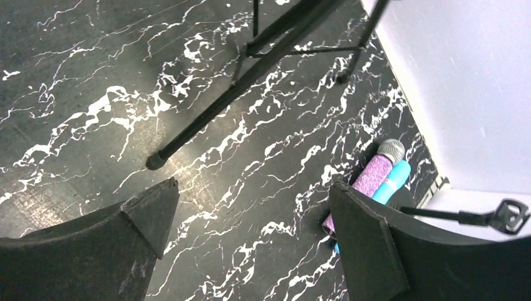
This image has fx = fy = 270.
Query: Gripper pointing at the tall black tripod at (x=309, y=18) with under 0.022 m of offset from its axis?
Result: no
